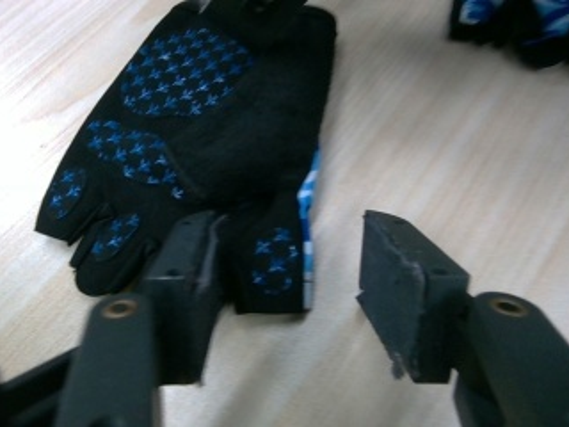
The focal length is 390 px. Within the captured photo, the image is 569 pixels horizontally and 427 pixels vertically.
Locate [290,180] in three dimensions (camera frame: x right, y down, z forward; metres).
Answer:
(0.002, -0.010, 0.118)

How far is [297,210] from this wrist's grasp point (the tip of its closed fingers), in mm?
8

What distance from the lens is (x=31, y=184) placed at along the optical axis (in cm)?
13.6

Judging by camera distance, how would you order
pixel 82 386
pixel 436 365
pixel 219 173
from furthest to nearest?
pixel 219 173 → pixel 436 365 → pixel 82 386

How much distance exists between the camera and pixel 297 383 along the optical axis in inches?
4.14

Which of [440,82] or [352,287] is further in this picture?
[440,82]

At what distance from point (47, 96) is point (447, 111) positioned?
15.7cm

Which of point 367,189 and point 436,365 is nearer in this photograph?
point 436,365

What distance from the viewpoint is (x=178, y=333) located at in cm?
7.0

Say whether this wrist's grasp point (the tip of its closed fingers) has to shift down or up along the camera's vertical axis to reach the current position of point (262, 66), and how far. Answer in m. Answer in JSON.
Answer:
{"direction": "up", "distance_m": 0.057}

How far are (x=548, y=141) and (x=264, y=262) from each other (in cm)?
10.4

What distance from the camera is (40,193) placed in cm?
13.4

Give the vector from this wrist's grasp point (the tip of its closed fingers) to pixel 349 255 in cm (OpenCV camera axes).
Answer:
(1.7, 0.5, 0.6)

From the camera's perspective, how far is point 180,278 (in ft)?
0.225

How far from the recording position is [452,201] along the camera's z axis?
12.6cm

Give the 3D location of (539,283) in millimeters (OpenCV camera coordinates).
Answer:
(72, 20, 114)

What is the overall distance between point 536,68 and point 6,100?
0.208 metres

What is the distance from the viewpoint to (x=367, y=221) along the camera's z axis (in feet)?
0.306

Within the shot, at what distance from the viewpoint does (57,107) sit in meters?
0.150

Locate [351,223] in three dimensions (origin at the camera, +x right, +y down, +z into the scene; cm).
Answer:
(2.1, 0.3, 12.4)

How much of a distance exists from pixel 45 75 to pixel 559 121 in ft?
0.651

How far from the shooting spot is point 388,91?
0.145 metres

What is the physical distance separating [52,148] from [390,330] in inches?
5.31

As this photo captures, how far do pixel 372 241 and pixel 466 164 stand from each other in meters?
0.061

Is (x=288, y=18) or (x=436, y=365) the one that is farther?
(x=288, y=18)

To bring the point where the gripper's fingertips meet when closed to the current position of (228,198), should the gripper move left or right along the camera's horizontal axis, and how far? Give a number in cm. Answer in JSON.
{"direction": "left", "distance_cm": 1.9}

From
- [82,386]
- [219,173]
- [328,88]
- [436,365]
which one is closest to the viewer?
[82,386]
